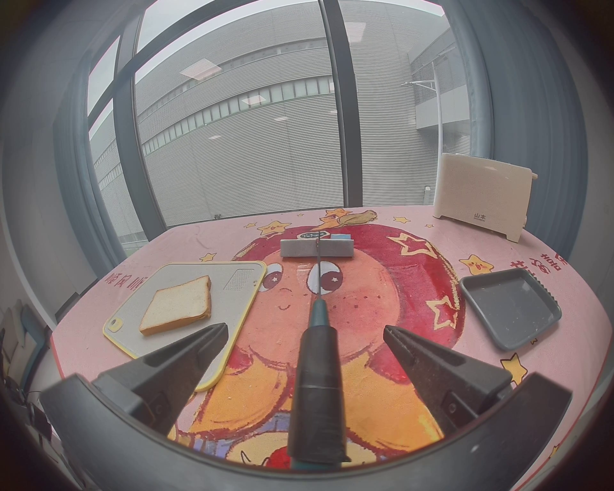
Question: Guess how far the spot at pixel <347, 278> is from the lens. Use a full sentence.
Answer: The estimated depth of the spot at pixel <347, 278> from the camera is 21.3 cm.

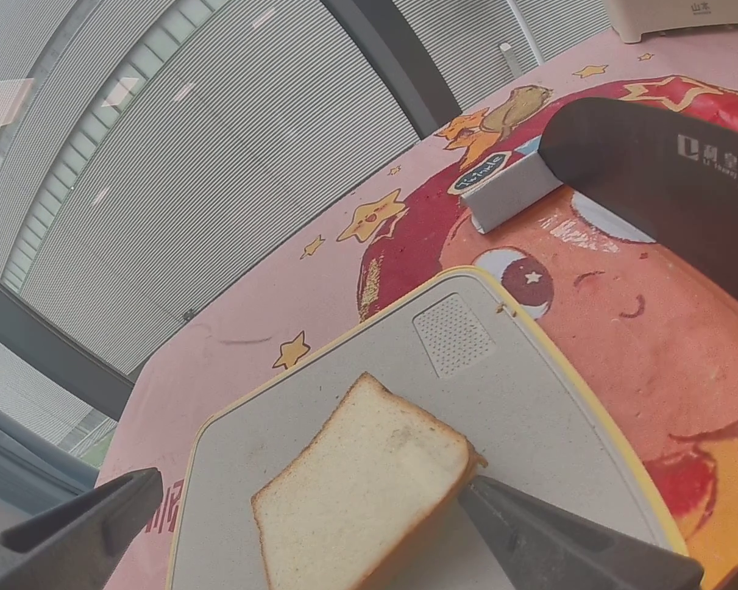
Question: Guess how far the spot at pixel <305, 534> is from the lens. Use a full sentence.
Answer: The estimated depth of the spot at pixel <305, 534> from the camera is 11.2 cm.

